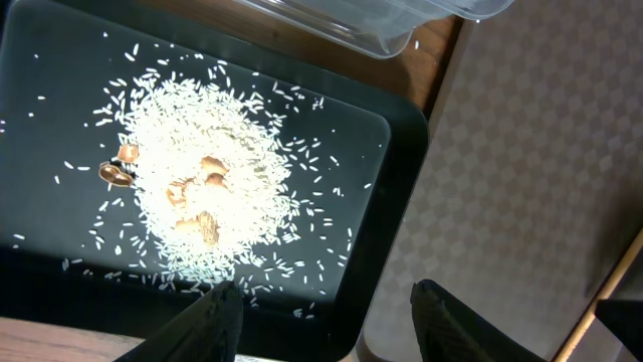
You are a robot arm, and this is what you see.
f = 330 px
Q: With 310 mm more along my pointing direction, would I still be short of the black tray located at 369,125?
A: Nope
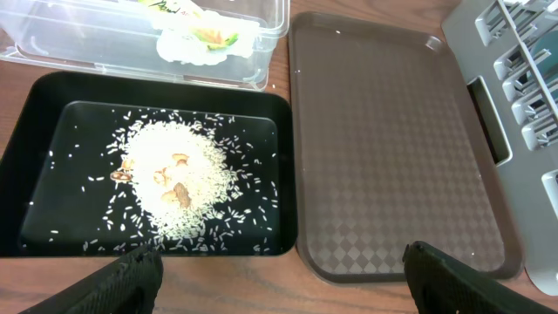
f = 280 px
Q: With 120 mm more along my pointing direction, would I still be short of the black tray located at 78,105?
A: Yep
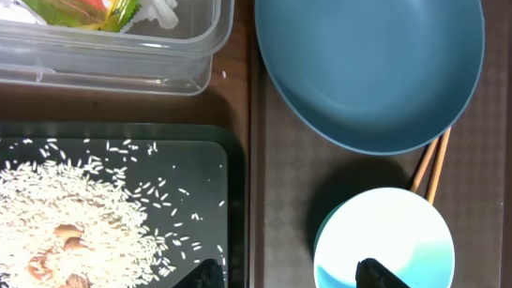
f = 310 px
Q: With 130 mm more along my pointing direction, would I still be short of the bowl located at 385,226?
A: Yep
